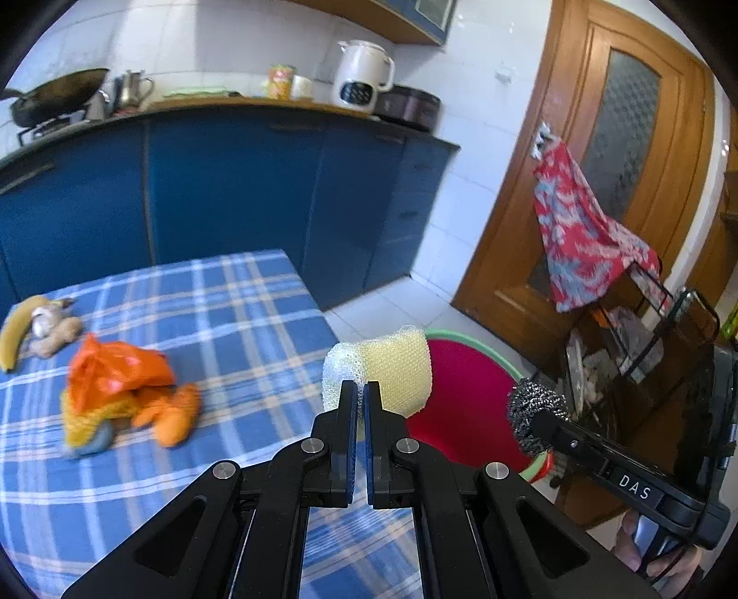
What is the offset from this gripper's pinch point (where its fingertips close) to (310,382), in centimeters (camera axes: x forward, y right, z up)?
(14.3, -5.2, -3.2)

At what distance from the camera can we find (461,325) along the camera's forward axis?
53.37 inches

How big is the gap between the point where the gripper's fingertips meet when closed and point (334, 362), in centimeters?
1.8

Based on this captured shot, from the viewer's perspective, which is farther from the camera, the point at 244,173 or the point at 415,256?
the point at 415,256

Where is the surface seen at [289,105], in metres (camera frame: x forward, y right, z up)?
(0.520, -0.172, 0.492)

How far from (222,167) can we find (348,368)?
61.5cm

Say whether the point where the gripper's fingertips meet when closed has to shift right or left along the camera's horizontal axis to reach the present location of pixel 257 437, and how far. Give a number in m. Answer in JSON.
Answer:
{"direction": "left", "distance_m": 0.089}

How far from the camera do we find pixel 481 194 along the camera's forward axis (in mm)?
1158

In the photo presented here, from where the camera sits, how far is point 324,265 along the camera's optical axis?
3.326ft

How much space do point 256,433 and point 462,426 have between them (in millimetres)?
376

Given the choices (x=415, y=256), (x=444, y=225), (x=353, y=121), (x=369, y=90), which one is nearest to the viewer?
(x=353, y=121)

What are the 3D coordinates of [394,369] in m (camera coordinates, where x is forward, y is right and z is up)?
(0.140, 0.016, -0.027)

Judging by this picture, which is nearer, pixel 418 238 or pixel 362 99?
pixel 362 99

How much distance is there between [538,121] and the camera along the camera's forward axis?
80.6cm

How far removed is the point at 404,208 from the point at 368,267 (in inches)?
12.14

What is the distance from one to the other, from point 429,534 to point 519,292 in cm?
135.2

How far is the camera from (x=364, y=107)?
31.26 inches

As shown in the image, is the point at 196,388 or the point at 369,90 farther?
the point at 369,90

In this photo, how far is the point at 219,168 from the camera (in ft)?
1.702

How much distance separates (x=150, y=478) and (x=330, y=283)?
3.242 feet

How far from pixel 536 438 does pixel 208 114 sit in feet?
2.343

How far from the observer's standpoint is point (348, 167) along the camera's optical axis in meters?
0.803

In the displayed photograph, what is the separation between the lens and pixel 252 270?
39.6cm

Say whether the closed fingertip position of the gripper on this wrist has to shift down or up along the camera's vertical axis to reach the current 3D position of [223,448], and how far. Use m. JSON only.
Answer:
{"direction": "down", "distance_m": 0.076}

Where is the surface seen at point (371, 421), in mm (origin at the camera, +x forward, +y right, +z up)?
(89, 3, -35)

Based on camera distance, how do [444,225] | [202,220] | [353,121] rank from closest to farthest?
[202,220] < [353,121] < [444,225]

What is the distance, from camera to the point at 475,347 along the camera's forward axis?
16.04 inches
